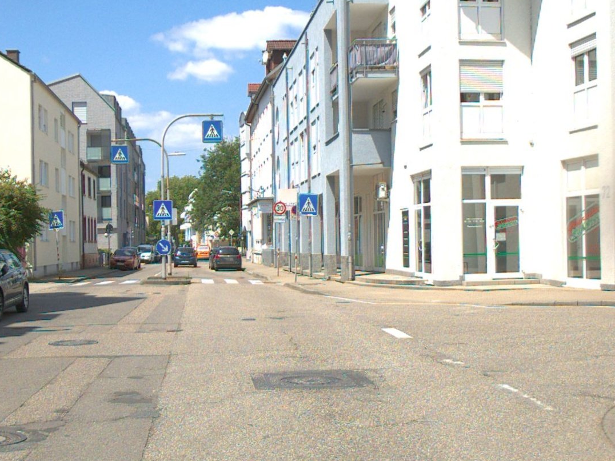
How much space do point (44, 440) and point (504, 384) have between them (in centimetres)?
505

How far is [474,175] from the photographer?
28773mm

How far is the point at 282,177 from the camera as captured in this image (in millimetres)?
52814

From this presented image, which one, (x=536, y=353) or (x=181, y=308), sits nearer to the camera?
(x=536, y=353)

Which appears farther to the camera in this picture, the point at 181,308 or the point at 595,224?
the point at 595,224

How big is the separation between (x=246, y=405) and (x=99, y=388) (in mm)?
2062

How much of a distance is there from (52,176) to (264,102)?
16799 millimetres

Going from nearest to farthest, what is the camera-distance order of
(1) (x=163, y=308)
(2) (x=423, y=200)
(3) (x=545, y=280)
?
(1) (x=163, y=308) < (3) (x=545, y=280) < (2) (x=423, y=200)

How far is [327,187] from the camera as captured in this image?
121 feet

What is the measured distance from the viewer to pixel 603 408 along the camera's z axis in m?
8.55

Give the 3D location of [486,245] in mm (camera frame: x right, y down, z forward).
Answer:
(5557, 443, 29363)

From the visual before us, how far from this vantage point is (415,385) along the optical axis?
9.57m

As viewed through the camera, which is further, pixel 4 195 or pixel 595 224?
pixel 4 195

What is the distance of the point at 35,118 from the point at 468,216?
1024 inches

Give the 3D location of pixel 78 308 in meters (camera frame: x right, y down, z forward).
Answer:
(-5.56, 1.81, 22.03)

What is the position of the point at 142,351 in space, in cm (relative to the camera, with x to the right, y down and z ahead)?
(-234, 164, 1300)

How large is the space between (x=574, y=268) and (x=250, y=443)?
1002 inches

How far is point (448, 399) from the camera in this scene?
8.84 m

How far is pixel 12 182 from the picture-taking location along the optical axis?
39857 mm

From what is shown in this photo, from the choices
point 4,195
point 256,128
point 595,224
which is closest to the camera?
point 595,224

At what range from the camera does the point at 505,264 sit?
3038cm

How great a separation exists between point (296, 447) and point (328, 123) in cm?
3063

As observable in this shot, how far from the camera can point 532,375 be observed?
34.1ft
